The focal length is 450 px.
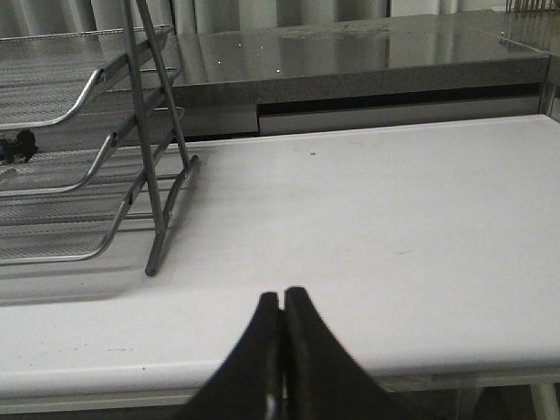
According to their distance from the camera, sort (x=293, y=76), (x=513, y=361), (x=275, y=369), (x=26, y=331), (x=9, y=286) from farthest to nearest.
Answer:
(x=293, y=76) > (x=9, y=286) > (x=26, y=331) > (x=513, y=361) > (x=275, y=369)

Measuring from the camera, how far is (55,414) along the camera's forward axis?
1.156ft

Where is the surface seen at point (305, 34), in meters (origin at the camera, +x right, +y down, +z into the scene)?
(0.060, -0.423, 1.077)

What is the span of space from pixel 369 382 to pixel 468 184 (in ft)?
1.742

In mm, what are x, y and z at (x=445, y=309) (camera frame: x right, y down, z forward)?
(135, 81, 370)

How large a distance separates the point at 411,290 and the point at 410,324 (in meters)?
0.042

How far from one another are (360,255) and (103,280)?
252 millimetres

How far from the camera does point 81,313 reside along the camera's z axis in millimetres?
399

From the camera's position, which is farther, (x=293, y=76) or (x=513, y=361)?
(x=293, y=76)

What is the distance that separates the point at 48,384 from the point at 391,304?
0.274 meters

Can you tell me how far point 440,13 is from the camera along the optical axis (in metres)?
1.197

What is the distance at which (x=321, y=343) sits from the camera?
8.5cm

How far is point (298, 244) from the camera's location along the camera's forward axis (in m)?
0.467

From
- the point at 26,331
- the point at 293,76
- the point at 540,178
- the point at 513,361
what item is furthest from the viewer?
the point at 293,76

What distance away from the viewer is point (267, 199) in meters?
0.559

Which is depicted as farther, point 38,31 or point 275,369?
point 38,31

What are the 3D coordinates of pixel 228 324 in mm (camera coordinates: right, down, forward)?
(-43, 95, 375)

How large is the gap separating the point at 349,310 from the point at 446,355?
0.266ft

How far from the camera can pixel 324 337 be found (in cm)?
8.7

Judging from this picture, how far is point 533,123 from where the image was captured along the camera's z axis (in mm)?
710

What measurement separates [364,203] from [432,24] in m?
0.725

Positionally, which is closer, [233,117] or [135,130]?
[135,130]

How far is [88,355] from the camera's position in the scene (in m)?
0.356
